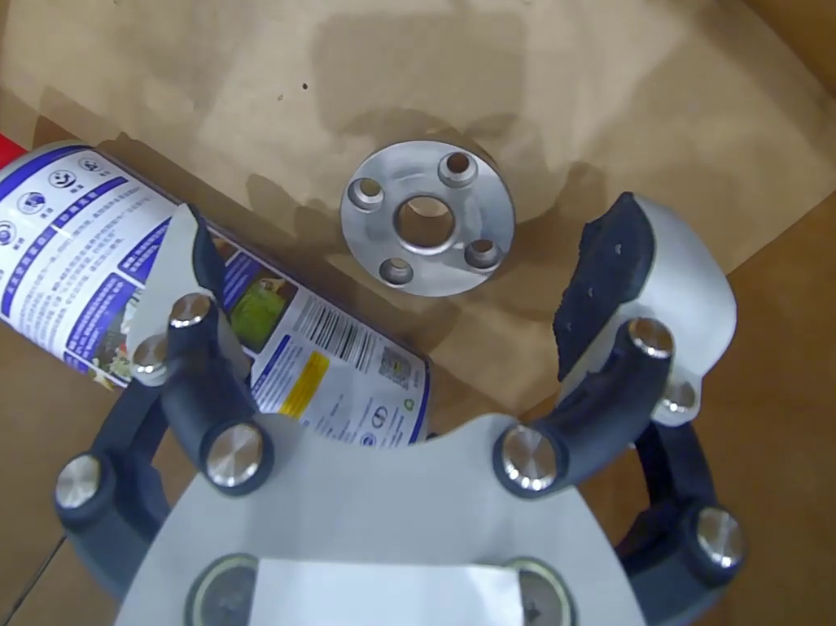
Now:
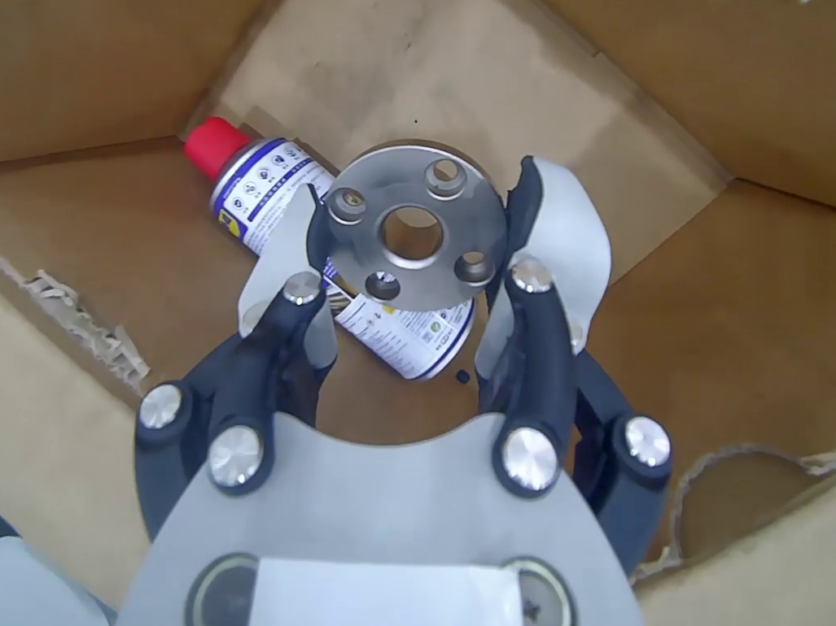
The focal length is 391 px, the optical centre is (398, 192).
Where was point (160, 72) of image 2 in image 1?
out of view
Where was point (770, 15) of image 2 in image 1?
out of view
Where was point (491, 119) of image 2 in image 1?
[439, 68]
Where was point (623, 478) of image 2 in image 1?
on the gripper
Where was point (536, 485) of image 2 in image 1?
on the gripper
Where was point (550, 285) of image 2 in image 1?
moved
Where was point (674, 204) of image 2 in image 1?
[774, 197]
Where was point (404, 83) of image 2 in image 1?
[270, 15]
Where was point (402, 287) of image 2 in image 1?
moved
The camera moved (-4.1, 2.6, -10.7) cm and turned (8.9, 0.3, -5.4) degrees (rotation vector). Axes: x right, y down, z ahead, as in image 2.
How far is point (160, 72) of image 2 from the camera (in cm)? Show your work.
Same point in image 1: out of view, so can't triangulate
Estimated depth: about 21.1 cm
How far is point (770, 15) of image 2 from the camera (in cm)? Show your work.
Same point in image 1: out of view, so can't triangulate
Estimated depth: about 9.7 cm
